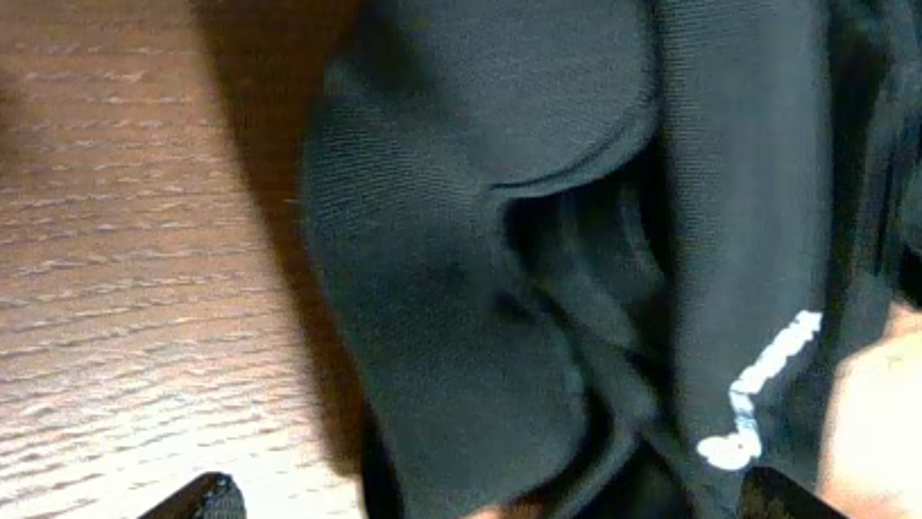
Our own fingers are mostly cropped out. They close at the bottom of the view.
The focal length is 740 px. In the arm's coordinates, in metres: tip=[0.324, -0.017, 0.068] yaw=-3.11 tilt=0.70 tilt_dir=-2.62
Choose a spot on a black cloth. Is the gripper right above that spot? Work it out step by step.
Black cloth: pixel (687, 89)
Going straight down, the gripper lands at: (249, 354)
Error right in the image ≈ 0.063 m
Error up in the image ≈ 0.056 m
Image right, in the arm's axes = (cos(yaw), sin(yaw)) = (cos(-3.11), sin(-3.11)) = (-1.000, -0.032)
Image up, in the arm's axes = (-sin(yaw), cos(yaw)) = (0.032, -1.000)
Move = error right × image right + error up × image up = 0.063 × (-1.000, -0.032) + 0.056 × (0.032, -1.000) = (-0.061, -0.058) m
Target = tip + move = (0.324, -0.017) + (-0.061, -0.058) = (0.263, -0.075) m
Distance to move = √((-0.061)² + (-0.058)²) = 0.084 m
Lined up (within 0.02 m)? 0.084 ≥ 0.02, so no
